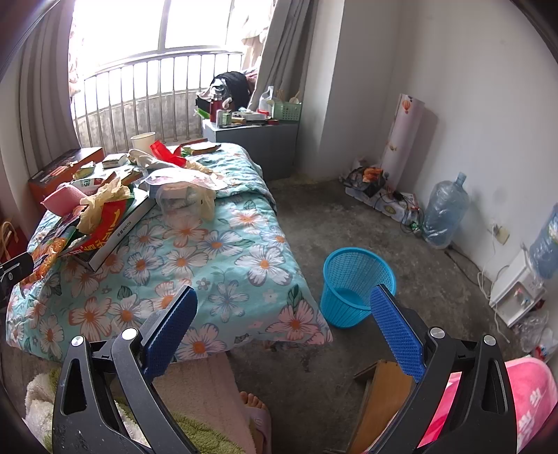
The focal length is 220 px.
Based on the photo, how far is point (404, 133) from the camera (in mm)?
1157

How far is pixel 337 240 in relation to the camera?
1.086 metres

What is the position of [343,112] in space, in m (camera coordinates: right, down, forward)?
(0.396, -0.800, 1.269)

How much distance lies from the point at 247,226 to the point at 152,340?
0.940 ft

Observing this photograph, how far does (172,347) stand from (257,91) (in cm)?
159.8

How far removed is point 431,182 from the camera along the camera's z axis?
1252 millimetres

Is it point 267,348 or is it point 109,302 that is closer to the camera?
point 109,302

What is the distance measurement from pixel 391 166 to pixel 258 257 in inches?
53.94

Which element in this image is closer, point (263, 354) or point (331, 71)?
point (263, 354)

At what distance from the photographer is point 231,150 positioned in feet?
1.900

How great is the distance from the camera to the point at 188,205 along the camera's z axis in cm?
36.8

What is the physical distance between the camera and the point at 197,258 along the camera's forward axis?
281mm

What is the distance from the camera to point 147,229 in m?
0.312

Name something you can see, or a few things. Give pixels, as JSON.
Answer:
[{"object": "blue plastic mesh wastebasket", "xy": [352, 279]}]

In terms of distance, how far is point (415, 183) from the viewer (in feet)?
4.497

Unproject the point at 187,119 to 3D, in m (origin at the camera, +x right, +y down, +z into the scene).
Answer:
(-1.110, -1.254, 2.024)

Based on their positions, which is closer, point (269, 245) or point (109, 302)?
point (109, 302)

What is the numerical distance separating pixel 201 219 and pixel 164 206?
0.075 m
